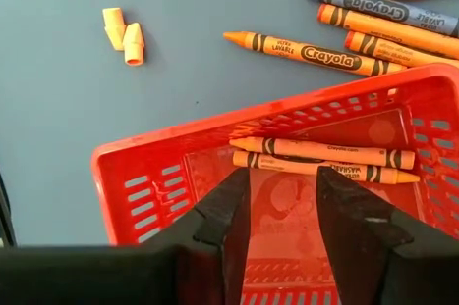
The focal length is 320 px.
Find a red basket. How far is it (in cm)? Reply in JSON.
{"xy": [406, 110], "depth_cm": 14.6}
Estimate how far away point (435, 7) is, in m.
0.140
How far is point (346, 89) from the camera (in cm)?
10.3
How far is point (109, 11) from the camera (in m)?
0.186
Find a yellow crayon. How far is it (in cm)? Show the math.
Position in the image: (379, 157)
Opposite edges: (230, 142), (414, 160)
Size in pixels = sqrt((414 - 230)^2 + (160 - 142)^2) = 185 px
True size: about 8.7 cm
Distance = focal length * true size / size in pixels = 320 * 8.7 / 185 = 15.0 cm
